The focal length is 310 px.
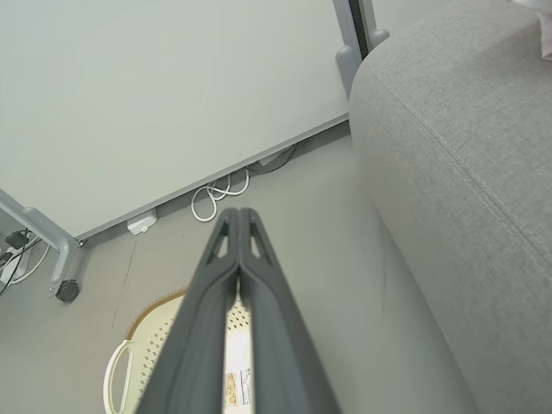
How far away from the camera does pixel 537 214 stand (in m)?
0.201

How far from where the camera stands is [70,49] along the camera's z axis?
23.01 inches

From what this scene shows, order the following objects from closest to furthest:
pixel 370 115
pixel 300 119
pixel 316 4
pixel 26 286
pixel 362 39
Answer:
pixel 370 115 < pixel 316 4 < pixel 362 39 < pixel 300 119 < pixel 26 286

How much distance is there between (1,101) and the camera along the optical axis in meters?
0.620

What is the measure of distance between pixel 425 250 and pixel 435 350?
246 mm

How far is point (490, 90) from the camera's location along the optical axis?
0.267 meters

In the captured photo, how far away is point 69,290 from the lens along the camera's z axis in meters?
0.836

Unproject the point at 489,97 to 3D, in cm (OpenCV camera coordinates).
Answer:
(17.2, -8.9, 26.4)

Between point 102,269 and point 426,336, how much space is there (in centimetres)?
85.8

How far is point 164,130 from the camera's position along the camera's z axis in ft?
2.446

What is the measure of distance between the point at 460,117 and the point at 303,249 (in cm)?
45.0

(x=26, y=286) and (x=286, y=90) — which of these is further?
(x=26, y=286)

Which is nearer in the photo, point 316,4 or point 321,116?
point 316,4

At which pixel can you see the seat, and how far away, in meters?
(504, 185), 0.222 meters

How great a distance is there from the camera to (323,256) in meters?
0.646

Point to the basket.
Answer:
(135,350)

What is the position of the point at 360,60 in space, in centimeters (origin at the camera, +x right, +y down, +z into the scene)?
(19.2, -34.0, 73.0)

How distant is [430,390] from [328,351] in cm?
14.9

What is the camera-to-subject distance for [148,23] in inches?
23.05
